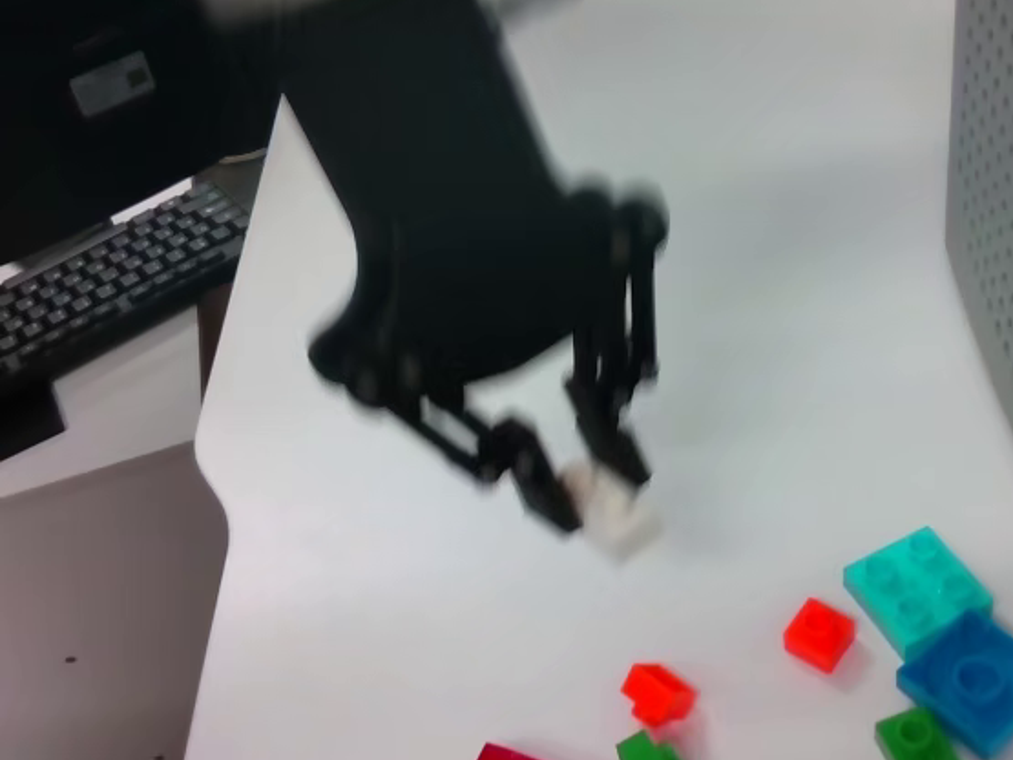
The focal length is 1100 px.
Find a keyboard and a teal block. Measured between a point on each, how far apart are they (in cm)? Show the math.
Keyboard: pixel (66, 311), depth ≈ 84.1 cm
Teal block: pixel (915, 589), depth ≈ 32.6 cm
Gap across the image ≈ 50.3 cm
Depth gap = 84.1 - 32.6 = 51.5 cm
Straight-line distance = √(gap across the image² + depth gap²) = √(50.3² + 51.5²) = 72.0 cm
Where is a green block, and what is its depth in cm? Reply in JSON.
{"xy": [909, 738], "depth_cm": 29.9}
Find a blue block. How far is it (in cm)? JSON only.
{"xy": [982, 684], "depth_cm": 30.4}
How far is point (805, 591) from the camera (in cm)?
34.5
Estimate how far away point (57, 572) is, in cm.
77.5
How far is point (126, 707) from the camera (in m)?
0.894
